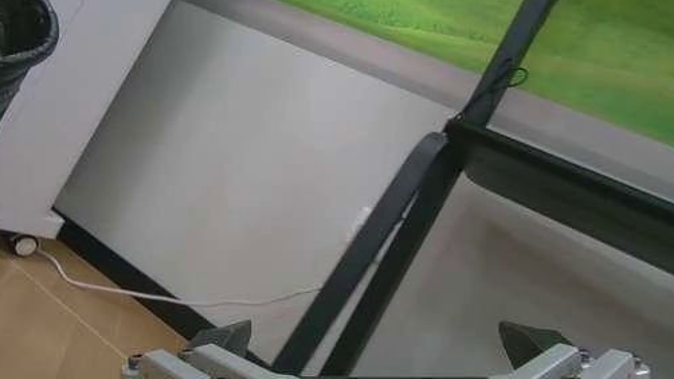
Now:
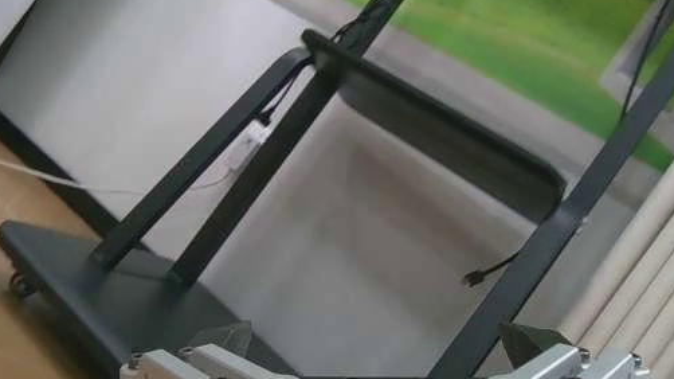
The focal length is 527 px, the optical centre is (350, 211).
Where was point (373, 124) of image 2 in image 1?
[502, 197]
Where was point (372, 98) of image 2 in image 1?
[527, 183]
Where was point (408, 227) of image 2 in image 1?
[566, 313]
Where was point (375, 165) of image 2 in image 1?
[512, 244]
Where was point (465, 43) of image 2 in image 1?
[593, 94]
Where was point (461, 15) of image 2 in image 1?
[581, 63]
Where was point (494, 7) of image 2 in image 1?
[620, 50]
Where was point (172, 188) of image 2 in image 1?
[322, 323]
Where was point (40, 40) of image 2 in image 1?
[105, 141]
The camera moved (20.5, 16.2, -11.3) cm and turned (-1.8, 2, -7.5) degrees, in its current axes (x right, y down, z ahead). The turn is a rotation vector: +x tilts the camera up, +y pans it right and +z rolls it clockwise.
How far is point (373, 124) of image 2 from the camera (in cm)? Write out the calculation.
Same point in image 1: (502, 197)
Lens distortion: small
With the camera's turn undone = (502, 197) rotated by (1.8, -2, 7.5) degrees = (484, 199)
Parallax in x = 484 − 373 = 111 px
Pixels from centre = 484 − 350 = 134 px
Depth = (focal length × move right − pixels from centre × move ahead) ÷ parallax = (527 × 20.5 − 134 × (-11.3)) ÷ 111 = (10803.5 − (-1514.2)) ÷ 111 = 12317.7 ÷ 111 = 111.0 cm
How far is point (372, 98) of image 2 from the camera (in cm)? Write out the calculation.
Same point in image 1: (527, 183)
Lens distortion: small
With the camera's turn undone = (527, 183) rotated by (1.8, -2, 7.5) degrees = (510, 189)
Parallax in x = 510 − 372 = 138 px
Pixels from centre = 510 − 350 = 160 px
Depth = (focal length × move right − pixels from centre × move ahead) ÷ parallax = (527 × 20.5 − 160 × (-11.3)) ÷ 138 = (10803.5 − (-1808)) ÷ 138 = 12611.5 ÷ 138 = 91.4 cm
